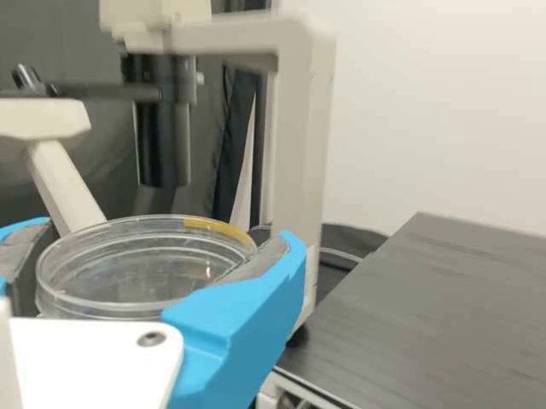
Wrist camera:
* **lens-to-point at x=194, y=338 distance:** 70mm
